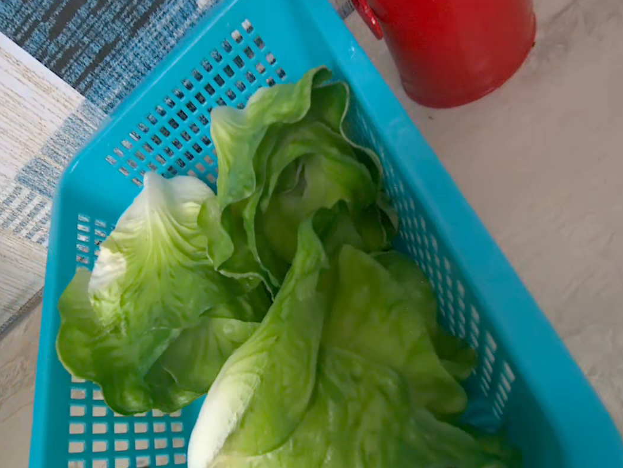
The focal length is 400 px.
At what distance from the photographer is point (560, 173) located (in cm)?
23.9

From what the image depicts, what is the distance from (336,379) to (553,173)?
183mm

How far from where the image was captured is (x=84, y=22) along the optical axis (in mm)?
367

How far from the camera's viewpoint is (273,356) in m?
0.166

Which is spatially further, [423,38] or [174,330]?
[423,38]

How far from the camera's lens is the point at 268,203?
8.11 inches

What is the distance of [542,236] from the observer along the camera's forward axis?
229 millimetres

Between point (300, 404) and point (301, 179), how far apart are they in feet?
0.337

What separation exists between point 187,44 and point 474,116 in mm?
217

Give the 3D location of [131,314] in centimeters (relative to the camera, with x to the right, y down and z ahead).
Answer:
(-11.2, 4.7, 24.1)

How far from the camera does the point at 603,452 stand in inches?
3.87

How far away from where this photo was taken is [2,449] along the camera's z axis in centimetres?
43.4

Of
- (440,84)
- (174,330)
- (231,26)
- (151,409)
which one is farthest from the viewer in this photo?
(231,26)

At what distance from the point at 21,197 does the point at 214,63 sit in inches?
11.96

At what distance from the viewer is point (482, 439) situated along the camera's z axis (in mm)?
130

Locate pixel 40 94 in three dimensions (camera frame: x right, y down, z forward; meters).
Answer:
(-0.266, -0.125, 0.394)

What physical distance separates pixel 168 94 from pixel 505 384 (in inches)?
12.15

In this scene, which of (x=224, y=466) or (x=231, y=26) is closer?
(x=224, y=466)

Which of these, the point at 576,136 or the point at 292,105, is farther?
the point at 576,136

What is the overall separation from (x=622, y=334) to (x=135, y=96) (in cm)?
35.6

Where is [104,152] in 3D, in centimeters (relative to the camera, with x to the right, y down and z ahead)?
(-18.1, -6.4, 34.9)

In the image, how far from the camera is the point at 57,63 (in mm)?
381

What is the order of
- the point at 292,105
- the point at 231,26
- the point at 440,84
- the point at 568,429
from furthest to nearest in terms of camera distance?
the point at 231,26
the point at 440,84
the point at 292,105
the point at 568,429
